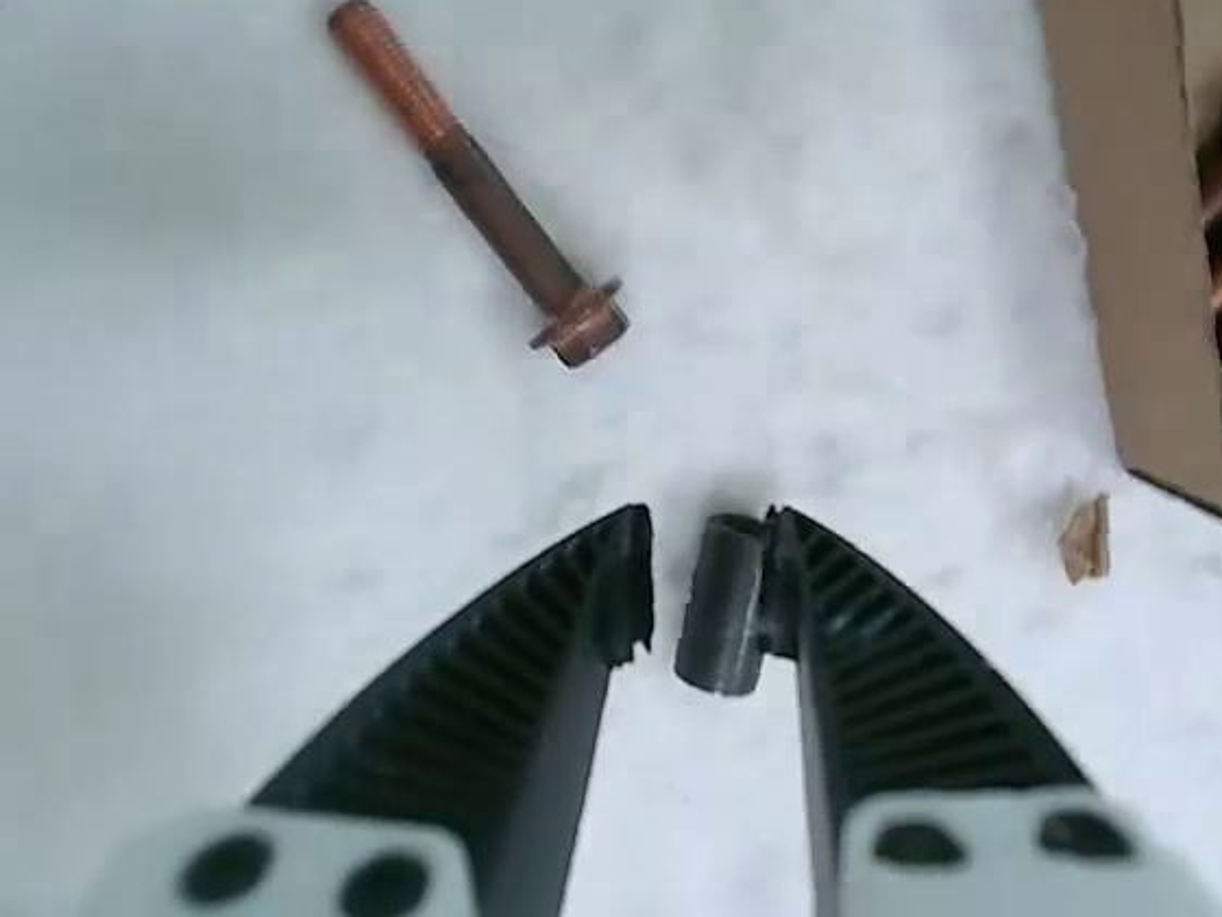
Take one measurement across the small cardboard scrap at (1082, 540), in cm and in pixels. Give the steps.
Actual size ≈ 1.9 cm
Edge pixels: (1081, 504), (1084, 581)
Size in pixels = √((1084 - 1081)² + (581 - 504)²) = 77 px
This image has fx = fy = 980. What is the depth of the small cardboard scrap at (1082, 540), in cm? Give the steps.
Depth = focal length × actual size / size in pixels = 980 × 1.9 / 77 = 24.2 cm
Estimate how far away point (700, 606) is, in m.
0.200
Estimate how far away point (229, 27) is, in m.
0.171
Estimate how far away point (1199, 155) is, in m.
0.222
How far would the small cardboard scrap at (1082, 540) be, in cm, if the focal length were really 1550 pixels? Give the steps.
Depth = focal length × actual size / size in pixels = 1550 × 1.9 / 77 = 38.2 cm
